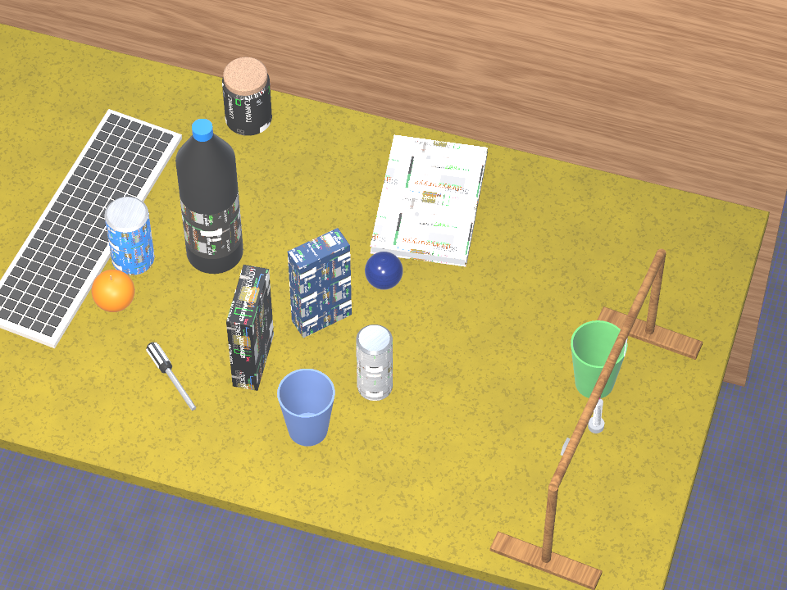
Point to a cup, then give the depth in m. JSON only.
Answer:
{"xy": [307, 405], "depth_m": 3.760}

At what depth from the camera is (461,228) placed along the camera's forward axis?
3942 millimetres

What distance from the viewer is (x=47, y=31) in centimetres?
447.2

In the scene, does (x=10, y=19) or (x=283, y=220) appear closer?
(x=283, y=220)

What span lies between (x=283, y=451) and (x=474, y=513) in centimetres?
29.7

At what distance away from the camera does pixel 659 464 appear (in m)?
3.728

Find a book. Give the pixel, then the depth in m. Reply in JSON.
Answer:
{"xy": [429, 200], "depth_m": 3.972}

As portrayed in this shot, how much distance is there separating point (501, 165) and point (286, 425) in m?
0.597

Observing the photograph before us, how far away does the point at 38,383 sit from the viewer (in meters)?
3.807

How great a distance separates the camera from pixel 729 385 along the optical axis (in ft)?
15.459

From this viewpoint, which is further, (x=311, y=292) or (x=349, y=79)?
(x=349, y=79)

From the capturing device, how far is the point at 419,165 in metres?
4.010

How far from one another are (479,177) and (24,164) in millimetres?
721

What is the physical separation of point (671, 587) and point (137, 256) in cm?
120.9

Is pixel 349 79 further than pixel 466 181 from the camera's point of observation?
Yes

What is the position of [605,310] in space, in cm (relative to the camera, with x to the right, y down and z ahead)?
(32.1, 2.3, 386.5)

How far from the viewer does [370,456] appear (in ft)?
12.255

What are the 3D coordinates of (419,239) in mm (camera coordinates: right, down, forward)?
(40, -85, 3930)

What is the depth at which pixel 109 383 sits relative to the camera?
380.6 cm
